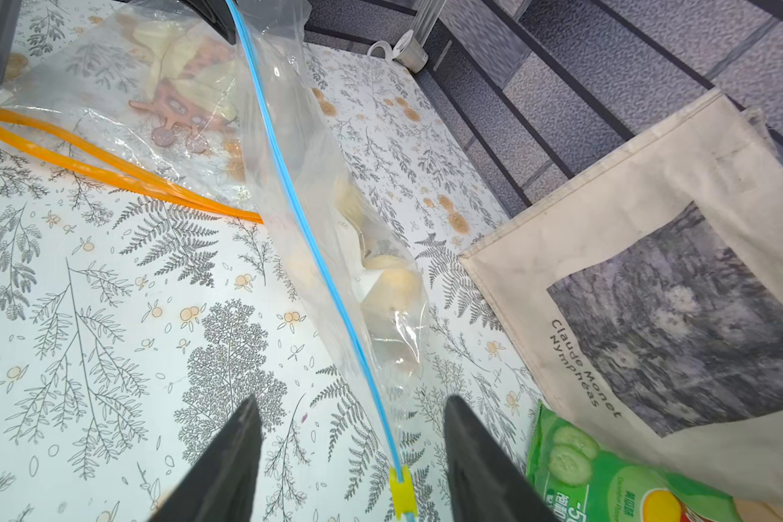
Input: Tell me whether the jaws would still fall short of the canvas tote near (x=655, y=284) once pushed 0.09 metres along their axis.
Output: yes
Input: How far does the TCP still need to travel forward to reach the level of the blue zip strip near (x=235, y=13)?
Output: Something like 15.5 centimetres.
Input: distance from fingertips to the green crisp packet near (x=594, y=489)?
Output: Around 33.4 centimetres, I'd say.
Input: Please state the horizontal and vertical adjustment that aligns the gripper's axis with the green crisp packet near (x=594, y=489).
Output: Go 21.0 centimetres to the right and 23.7 centimetres down.
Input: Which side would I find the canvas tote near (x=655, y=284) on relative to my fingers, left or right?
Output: right
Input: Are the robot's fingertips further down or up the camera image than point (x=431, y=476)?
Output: In the camera image, the robot's fingertips appear further up.
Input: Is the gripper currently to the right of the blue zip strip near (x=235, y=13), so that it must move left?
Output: yes
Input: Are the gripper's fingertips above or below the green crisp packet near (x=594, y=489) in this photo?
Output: The gripper's fingertips appear above the green crisp packet near (x=594, y=489) in the photo.
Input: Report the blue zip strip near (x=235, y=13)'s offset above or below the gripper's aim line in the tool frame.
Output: The up/down offset of the blue zip strip near (x=235, y=13) from the tool axis, in the tool frame, is 9.8 centimetres up.
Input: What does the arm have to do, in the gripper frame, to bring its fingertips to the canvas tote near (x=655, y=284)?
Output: The hand-frame displacement from the fingertips to the canvas tote near (x=655, y=284) is 28.1 centimetres to the right, 10.4 centimetres down and 19.8 centimetres forward.
